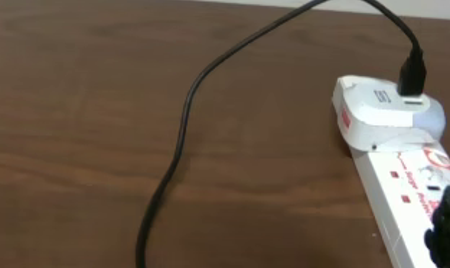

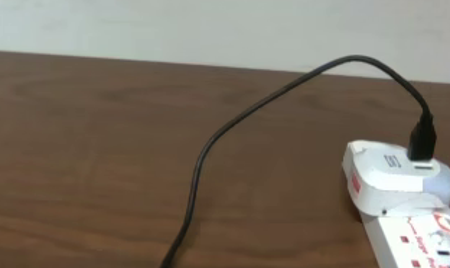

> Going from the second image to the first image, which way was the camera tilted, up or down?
down
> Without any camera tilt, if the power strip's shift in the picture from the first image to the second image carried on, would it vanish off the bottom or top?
bottom
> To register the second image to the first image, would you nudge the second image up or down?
up
